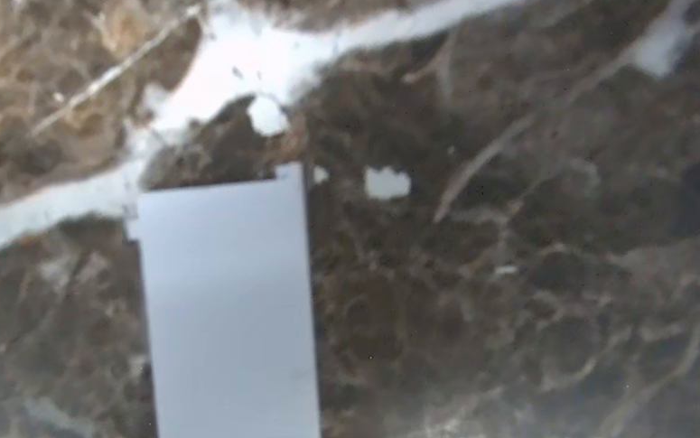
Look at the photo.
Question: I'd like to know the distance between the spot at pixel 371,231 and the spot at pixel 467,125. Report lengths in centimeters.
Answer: 2.0 centimeters

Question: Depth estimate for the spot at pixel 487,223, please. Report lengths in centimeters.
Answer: 9.4 centimeters

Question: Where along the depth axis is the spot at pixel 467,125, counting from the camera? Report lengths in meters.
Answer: 0.094 meters

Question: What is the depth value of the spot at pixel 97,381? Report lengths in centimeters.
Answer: 8.7 centimeters

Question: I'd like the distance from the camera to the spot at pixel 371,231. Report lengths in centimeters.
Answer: 9.2 centimeters

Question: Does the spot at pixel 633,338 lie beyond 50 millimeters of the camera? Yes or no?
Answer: yes

